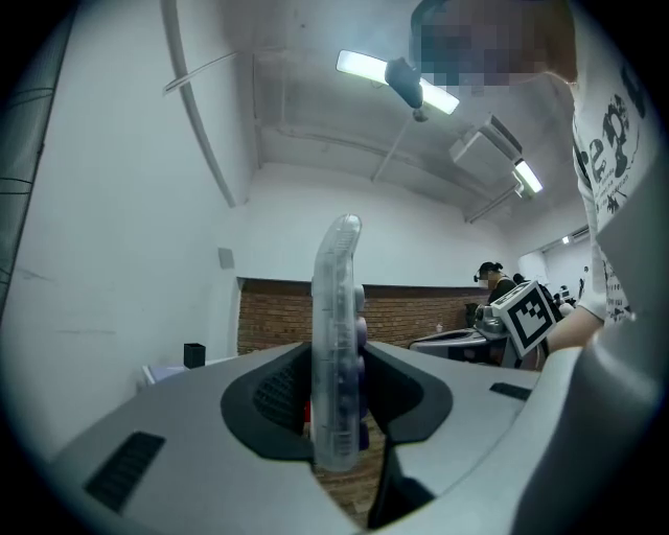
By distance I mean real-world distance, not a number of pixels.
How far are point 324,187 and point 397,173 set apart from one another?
1.29 meters

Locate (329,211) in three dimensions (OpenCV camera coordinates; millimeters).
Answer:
(-70, -760, 2120)

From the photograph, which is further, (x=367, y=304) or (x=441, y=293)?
(x=441, y=293)

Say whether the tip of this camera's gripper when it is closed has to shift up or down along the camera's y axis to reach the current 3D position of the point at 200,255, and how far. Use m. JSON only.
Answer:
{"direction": "up", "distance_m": 0.148}

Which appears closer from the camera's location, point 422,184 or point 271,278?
point 271,278

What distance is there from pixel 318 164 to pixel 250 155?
3.417ft

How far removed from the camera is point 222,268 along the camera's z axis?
5.052 ft

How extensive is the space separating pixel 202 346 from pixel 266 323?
1011 mm

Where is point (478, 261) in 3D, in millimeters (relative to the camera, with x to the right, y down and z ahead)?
(2921, -95, 2577)

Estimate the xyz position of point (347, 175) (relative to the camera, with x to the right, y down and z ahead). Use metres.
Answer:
(0.211, -1.526, 2.417)

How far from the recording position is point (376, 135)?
6.058ft

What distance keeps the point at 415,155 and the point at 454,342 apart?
282.4 centimetres

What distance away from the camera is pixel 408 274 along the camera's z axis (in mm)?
2102

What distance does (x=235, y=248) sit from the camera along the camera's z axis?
5.082 ft

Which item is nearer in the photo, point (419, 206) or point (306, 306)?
point (306, 306)

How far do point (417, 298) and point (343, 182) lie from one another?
6.996 feet

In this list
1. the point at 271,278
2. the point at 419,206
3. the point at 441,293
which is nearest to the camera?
the point at 271,278

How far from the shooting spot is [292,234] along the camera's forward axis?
6.243 ft

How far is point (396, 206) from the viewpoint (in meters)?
2.43

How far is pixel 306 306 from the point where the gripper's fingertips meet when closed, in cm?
182.4

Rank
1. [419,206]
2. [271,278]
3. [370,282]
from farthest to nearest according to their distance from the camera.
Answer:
[419,206] > [370,282] > [271,278]

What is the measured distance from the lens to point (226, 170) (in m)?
1.23

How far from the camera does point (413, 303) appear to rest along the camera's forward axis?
7.036 ft

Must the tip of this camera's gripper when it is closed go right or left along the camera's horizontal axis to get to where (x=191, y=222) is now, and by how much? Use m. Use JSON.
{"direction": "left", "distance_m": 1.123}

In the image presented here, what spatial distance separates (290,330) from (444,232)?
9.800 ft

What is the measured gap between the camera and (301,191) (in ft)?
6.96

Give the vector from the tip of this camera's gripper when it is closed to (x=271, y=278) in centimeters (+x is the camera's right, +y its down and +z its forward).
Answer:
(-72.4, 8.3, 159.7)
